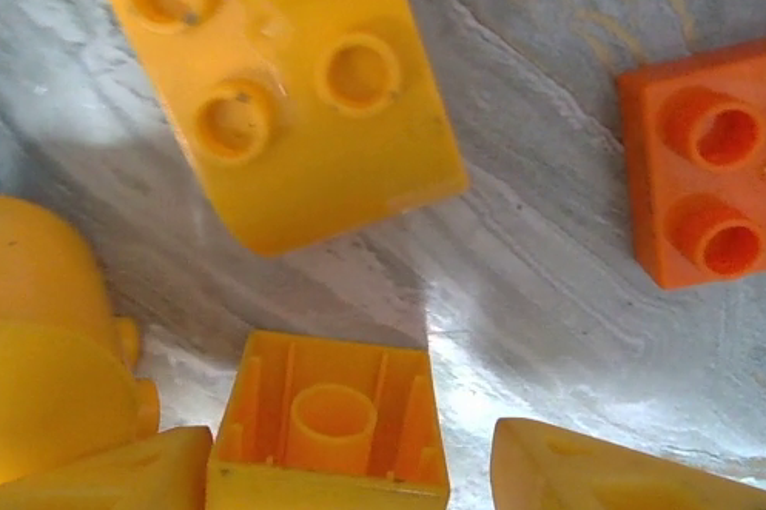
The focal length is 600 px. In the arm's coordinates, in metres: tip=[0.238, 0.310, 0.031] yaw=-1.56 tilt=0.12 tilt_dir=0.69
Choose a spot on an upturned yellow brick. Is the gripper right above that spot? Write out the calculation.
Upturned yellow brick: pixel (329, 469)
Where the gripper would land: (355, 451)
Offset right in the picture ≈ -0.002 m
Offset up in the picture ≈ 0.007 m, after correcting for the viewing angle (in raw pixels, the point is below the landing spot)
Picture right, in the arm's axes = (cos(yaw), sin(yaw)) = (cos(-1.56), sin(-1.56)) = (0.011, -1.000)
Picture up, in the arm's axes = (-sin(yaw), cos(yaw)) = (1.000, 0.011)
Move = offset right × picture right + offset up × picture up = -0.002 × (0.011, -1.000) + 0.007 × (1.000, 0.011) = (0.007, 0.002) m
Goal = tip + move = (0.238, 0.310) + (0.007, 0.002) = (0.245, 0.312) m
Distance to move = √(0.007² + 0.002²) = 0.007 m
Lined up (within 0.02 m)? 0.007 < 0.02, so yes
